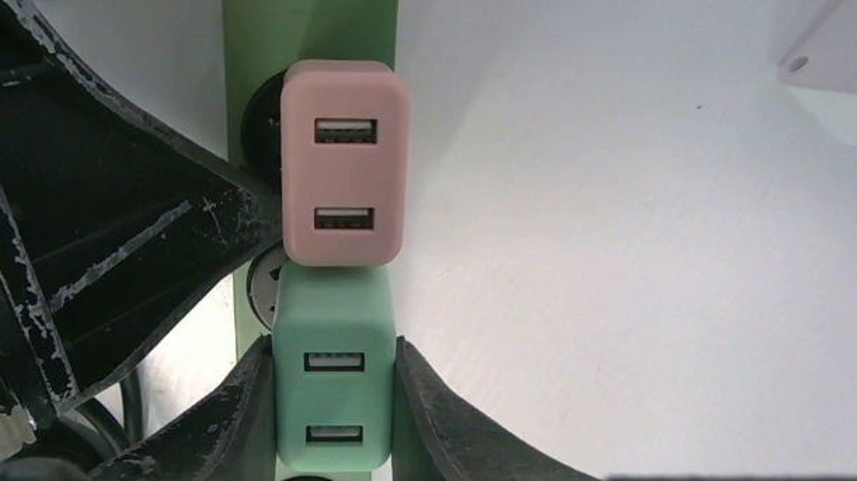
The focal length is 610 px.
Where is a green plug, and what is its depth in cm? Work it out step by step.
Position in the image: (334, 393)
Opposite edges: (327, 472), (338, 269)
Span in the image = sqrt((338 - 327)^2 + (472 - 269)^2) = 203 px
Real span ≈ 4.5 cm
Depth = focal length * real span / span in the image = 610 * 4.5 / 203 = 13.5 cm
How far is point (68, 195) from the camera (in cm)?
11.7
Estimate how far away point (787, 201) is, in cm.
21.1
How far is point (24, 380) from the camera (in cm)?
10.7
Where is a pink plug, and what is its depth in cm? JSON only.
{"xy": [342, 161], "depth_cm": 12.2}
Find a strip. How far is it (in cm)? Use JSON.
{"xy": [312, 0], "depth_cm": 15.3}
